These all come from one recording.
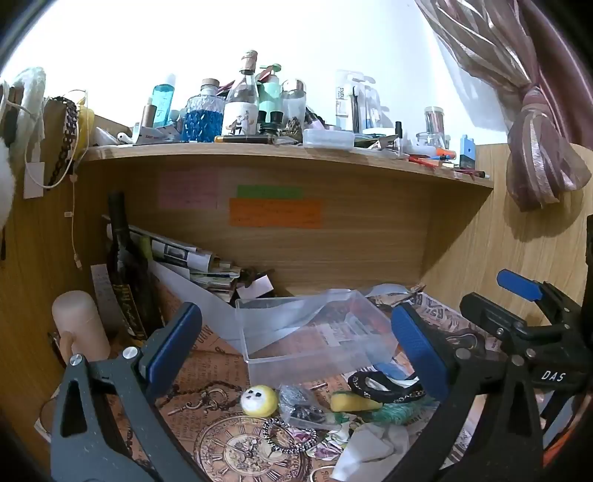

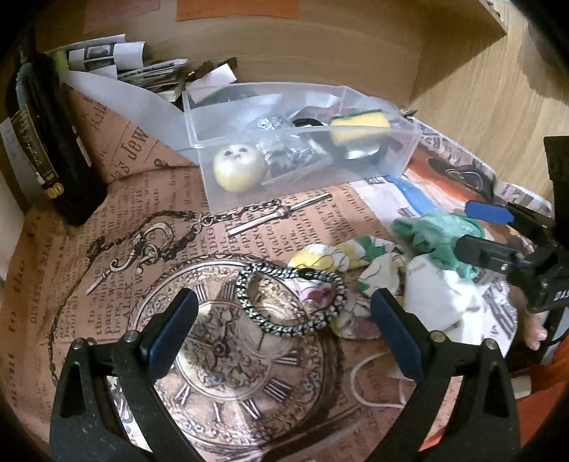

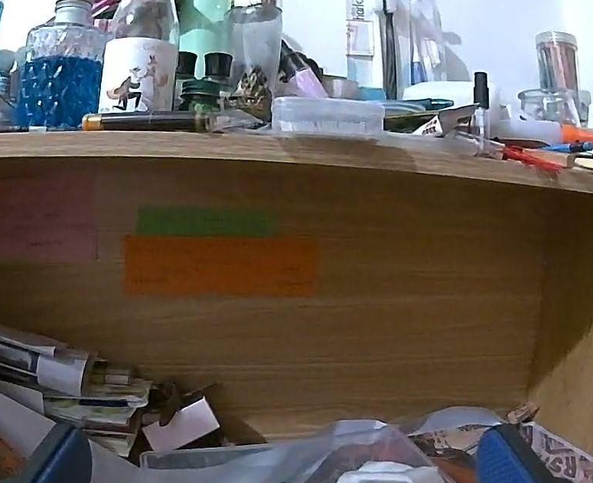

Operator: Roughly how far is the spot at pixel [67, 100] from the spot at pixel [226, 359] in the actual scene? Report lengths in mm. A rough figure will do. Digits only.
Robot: 326
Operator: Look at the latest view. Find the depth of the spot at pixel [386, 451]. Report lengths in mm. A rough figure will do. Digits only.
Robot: 448
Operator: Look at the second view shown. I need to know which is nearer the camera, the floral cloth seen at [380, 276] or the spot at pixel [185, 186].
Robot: floral cloth seen at [380, 276]
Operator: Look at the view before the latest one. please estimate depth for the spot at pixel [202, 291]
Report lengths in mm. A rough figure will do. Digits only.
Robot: 135
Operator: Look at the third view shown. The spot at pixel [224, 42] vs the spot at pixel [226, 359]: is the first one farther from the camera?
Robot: no
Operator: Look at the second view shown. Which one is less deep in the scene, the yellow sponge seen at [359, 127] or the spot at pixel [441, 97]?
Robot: yellow sponge seen at [359, 127]
